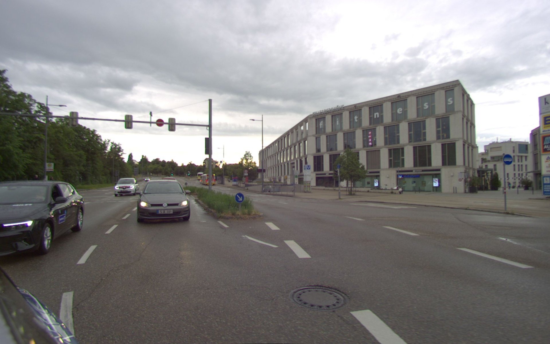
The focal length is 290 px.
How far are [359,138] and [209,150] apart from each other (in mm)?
38148

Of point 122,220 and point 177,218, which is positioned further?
point 122,220

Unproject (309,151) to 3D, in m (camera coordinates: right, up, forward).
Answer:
(8.58, 4.24, 63.10)

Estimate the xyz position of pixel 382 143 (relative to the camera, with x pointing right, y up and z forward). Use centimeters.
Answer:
(1995, 479, 5088)

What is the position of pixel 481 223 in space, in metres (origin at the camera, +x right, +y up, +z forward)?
(8.09, -1.96, 10.97)

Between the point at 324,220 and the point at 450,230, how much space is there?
427 cm

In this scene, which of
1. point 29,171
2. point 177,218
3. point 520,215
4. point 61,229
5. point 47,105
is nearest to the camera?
point 61,229

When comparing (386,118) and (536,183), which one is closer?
(386,118)

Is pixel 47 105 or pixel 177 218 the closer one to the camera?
pixel 177 218

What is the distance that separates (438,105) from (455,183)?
11.9 m

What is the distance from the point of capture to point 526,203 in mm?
22772

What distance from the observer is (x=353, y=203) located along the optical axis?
23.7m

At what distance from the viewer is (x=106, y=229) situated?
932 centimetres

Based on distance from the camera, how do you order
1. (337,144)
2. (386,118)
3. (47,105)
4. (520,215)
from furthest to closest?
1. (337,144)
2. (386,118)
3. (47,105)
4. (520,215)

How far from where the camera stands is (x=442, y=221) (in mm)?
11615

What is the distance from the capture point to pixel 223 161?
242 ft

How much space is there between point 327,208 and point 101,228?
12385mm

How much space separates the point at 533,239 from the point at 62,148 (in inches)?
2305

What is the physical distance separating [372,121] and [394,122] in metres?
4.16

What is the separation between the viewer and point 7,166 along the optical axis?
27039 millimetres

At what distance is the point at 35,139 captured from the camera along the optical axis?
117 ft

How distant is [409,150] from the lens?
4733cm

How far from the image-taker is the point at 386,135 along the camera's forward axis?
5060 centimetres
